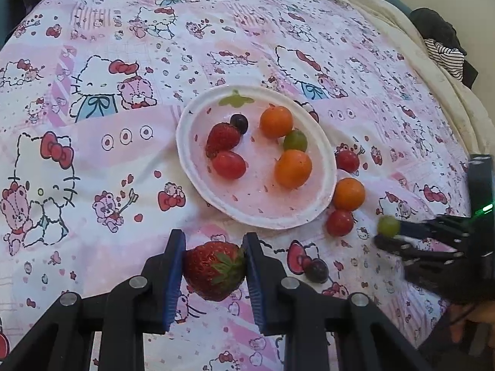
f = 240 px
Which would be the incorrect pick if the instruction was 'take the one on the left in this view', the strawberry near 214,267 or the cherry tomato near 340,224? the cherry tomato
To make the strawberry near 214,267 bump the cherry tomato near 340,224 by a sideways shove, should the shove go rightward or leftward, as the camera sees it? rightward
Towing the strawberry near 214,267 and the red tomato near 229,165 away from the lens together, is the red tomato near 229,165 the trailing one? no
